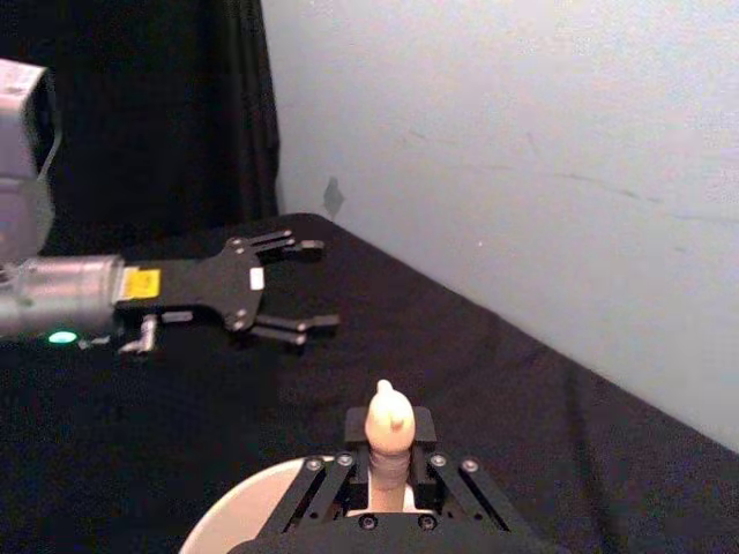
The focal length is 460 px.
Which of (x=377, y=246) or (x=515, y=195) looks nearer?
(x=515, y=195)

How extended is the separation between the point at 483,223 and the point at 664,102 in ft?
0.71

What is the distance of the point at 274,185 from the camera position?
0.96m

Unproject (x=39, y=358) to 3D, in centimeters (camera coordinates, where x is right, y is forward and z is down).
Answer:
(-33.1, 45.6, 8.2)

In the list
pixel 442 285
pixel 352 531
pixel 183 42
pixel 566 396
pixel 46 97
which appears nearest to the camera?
pixel 352 531

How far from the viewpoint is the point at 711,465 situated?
0.34 metres

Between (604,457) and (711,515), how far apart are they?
0.07 metres

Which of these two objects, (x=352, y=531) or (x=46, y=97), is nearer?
(x=352, y=531)

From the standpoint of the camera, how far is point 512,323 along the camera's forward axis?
0.52 meters

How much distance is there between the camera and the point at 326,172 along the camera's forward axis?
2.600 feet

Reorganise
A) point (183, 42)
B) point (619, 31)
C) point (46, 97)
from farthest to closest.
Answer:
point (183, 42), point (619, 31), point (46, 97)

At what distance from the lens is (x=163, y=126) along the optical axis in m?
0.84

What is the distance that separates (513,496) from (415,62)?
0.47 meters

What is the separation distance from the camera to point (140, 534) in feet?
0.96

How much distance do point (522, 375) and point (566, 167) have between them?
0.20 metres

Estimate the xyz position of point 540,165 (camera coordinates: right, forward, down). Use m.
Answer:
(0.169, 0.439, -0.109)

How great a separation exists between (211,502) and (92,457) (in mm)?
108

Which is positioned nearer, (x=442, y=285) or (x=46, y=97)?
(x=46, y=97)

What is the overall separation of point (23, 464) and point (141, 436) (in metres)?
0.08

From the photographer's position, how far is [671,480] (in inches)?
13.07

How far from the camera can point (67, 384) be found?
16.56 inches

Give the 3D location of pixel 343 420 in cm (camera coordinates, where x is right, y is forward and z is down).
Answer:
(-2.0, 38.7, 12.2)

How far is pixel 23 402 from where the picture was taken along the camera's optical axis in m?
0.40
